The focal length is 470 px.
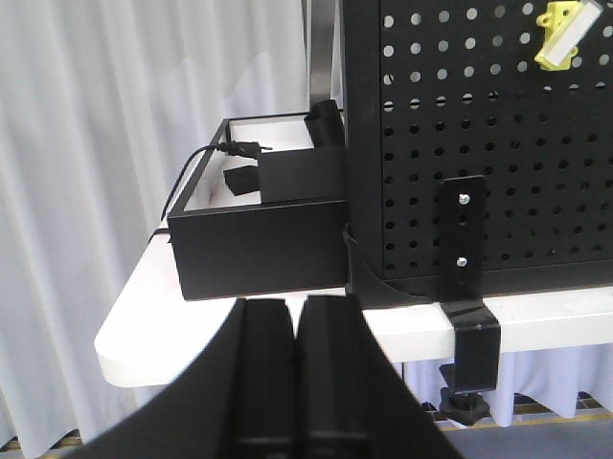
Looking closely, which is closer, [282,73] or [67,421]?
[282,73]

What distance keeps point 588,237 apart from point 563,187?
4.3 cm

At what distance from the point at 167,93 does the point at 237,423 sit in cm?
100.0

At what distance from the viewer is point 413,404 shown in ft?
0.248

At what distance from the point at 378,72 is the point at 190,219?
0.166 meters

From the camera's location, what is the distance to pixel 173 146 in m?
1.035

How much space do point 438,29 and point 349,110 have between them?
68 mm

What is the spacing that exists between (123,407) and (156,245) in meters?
1.025

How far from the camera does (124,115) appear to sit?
3.340ft

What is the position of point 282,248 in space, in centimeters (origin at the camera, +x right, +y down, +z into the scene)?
(-0.9, 3.0, 35.4)

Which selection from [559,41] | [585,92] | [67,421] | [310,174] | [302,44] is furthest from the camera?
[67,421]

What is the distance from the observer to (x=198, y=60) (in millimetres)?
969

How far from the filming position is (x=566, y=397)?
121.5cm

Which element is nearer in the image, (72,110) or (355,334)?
(355,334)

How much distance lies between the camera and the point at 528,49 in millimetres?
278

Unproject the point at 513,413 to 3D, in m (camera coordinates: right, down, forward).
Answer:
(0.570, 0.533, 1.231)

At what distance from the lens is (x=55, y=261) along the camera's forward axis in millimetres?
1098

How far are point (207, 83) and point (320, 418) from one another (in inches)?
38.35

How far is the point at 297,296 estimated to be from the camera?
36.0 centimetres

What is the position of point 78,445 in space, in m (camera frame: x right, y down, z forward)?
(-0.556, 0.611, 1.222)

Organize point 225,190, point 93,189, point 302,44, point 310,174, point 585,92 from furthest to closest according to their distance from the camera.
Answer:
point 93,189, point 302,44, point 225,190, point 310,174, point 585,92

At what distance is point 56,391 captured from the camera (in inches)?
50.30

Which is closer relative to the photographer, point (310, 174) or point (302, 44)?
point (310, 174)
